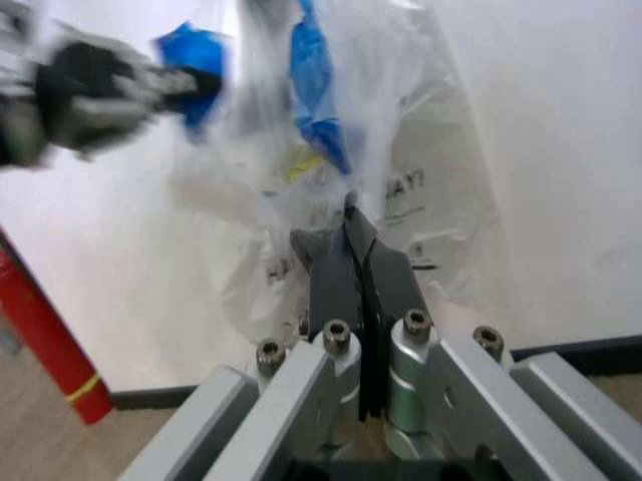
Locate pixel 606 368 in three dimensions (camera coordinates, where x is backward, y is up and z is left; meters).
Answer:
(-0.470, -0.136, -0.424)

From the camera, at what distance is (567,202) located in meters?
0.41

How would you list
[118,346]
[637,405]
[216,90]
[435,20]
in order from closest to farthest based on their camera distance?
1. [216,90]
2. [435,20]
3. [637,405]
4. [118,346]

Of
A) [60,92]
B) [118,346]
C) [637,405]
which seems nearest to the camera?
[60,92]

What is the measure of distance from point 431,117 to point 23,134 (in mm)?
372

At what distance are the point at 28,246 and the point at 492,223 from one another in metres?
0.96

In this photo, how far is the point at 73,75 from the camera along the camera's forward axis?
0.19 meters

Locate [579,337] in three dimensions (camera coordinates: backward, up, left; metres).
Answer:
(-0.471, -0.102, -0.386)

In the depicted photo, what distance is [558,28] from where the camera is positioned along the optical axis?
345 millimetres

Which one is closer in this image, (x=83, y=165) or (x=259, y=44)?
(x=259, y=44)

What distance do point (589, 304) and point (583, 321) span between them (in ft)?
0.08

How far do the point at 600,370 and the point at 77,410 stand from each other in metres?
1.21

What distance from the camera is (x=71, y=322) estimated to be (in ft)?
2.74

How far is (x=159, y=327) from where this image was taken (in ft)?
2.40

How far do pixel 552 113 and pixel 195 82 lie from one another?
39.1cm

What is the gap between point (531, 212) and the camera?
42.3 centimetres

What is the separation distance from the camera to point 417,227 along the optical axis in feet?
1.43

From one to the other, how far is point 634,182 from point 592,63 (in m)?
0.12

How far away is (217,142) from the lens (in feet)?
1.45

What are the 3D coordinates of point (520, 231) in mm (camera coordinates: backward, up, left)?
(-437, 12, -276)

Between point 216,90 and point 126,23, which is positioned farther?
point 126,23

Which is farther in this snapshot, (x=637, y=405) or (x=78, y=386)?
(x=78, y=386)

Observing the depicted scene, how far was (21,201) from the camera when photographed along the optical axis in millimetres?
700
